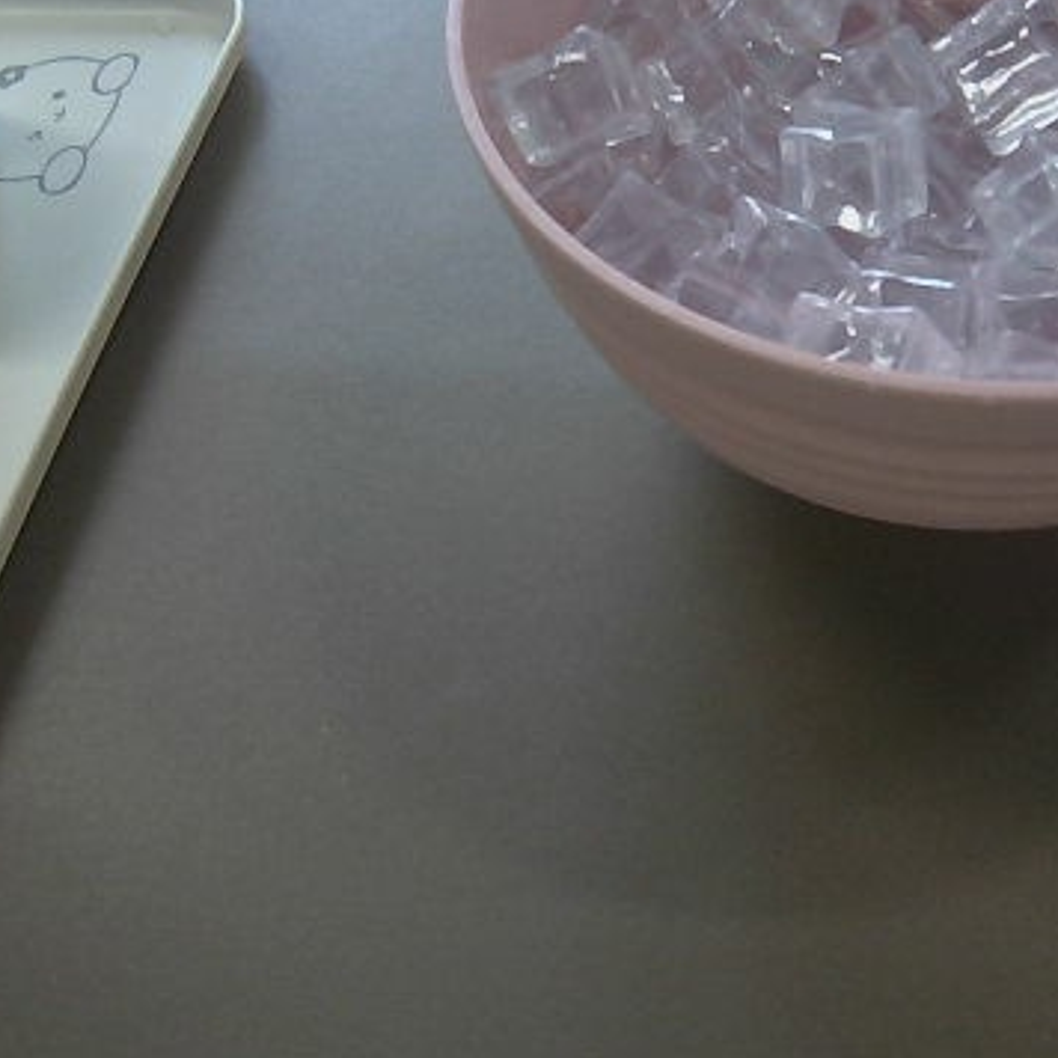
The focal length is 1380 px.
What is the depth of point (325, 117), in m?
0.405
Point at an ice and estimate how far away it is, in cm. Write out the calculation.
Location: (851, 158)
Opposite edges: (783, 167), (925, 167)
Size in pixels = 925 − 783 = 142 px
Physical size ≈ 3.0 cm
Depth = focal length × physical size ÷ size in pixels = 1380 × 3.0 ÷ 142 = 29.2 cm
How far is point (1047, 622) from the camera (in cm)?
28.4
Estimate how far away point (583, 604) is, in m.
0.301
